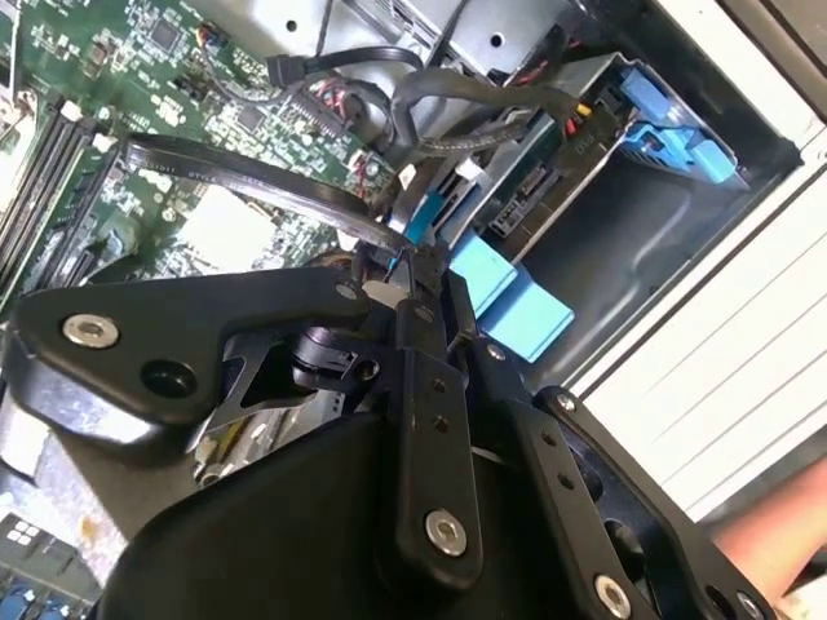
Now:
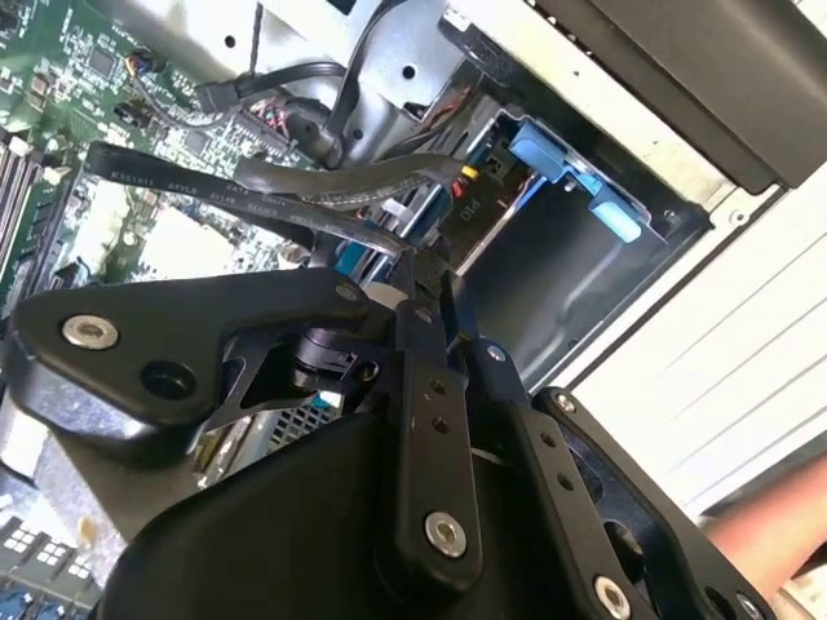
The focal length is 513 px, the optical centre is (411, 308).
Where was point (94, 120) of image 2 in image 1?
[148, 92]
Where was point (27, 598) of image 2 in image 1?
[29, 596]
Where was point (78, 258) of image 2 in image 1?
[113, 232]
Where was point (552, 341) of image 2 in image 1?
[626, 294]
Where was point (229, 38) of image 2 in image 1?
[291, 22]
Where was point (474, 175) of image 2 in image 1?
[588, 112]
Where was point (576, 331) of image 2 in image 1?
[656, 279]
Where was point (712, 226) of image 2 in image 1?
[802, 163]
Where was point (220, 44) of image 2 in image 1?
[281, 28]
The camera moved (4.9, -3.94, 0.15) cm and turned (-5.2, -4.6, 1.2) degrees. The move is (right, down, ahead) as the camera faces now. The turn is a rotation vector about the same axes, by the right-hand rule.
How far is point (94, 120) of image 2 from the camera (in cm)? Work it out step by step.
In image 1: (148, 92)
Lens distortion: small
Without the rotation = (148, 92) rotated by (5.2, 4.6, -1.2) degrees = (183, 50)
Parallax in x = 183 - 94 = 89 px
Pixels from centre = 183 - 411 = -228 px
Depth = (focal length × move right - pixels from centre × move ahead) / parallax = (513 × 4.9 - (-228) × 0.15) / 89 = (2513.7 - (-34.2)) / 89 = 2547.9 / 89 = 28.6 cm
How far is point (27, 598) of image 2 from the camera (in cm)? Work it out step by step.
In image 1: (29, 596)
Lens distortion: small
Without the rotation = (29, 596) rotated by (5.2, 4.6, -1.2) degrees = (109, 531)
Parallax in x = 109 - 27 = 82 px
Pixels from centre = 109 - 411 = -302 px
Depth = (focal length × move right - pixels from centre × move ahead) / parallax = (513 × 4.9 - (-302) × 0.15) / 82 = (2513.7 - (-45.3)) / 82 = 2559 / 82 = 31.2 cm
